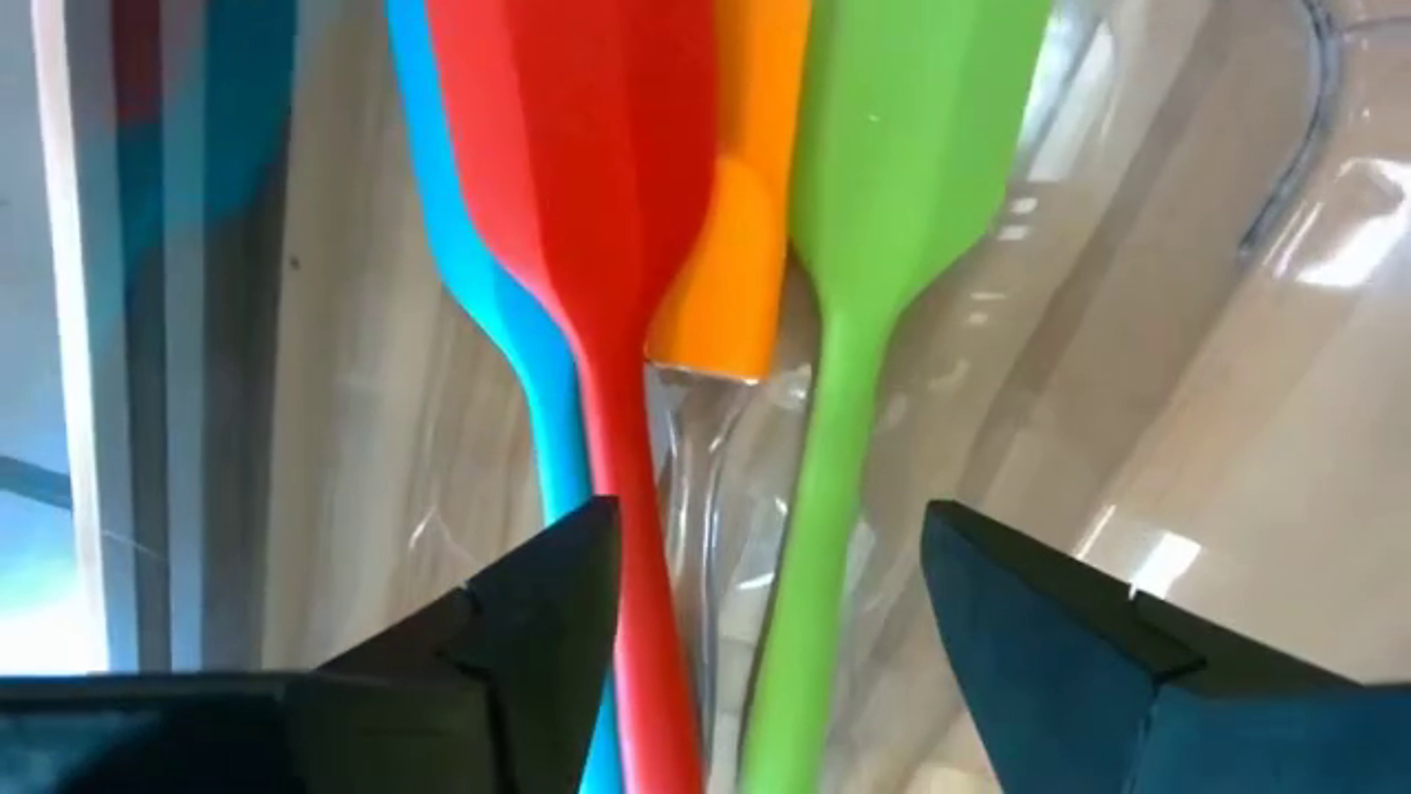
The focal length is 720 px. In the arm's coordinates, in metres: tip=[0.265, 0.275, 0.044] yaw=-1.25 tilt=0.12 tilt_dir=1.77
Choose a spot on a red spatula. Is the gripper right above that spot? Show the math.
Red spatula: pixel (607, 263)
Spot straight below the gripper: (783, 465)
Gap right in the picture ≈ -0.027 m
Gap up in the picture ≈ 0.039 m
Picture right, in the arm's axes = (cos(yaw), sin(yaw)) = (cos(-1.25), sin(-1.25)) = (0.315, -0.949)
Picture up, in the arm's axes = (-sin(yaw), cos(yaw)) = (0.949, 0.315)
Move = gap right × picture right + gap up × picture up = -0.027 × (0.315, -0.949) + 0.039 × (0.949, 0.315) = (0.029, 0.038) m
New position = tip + move = (0.265, 0.275) + (0.029, 0.038) = (0.294, 0.313) m
Distance to move = √(0.029² + 0.038²) = 0.048 m
Lined up (within 0.02 m)? 0.048 ≥ 0.02, so no
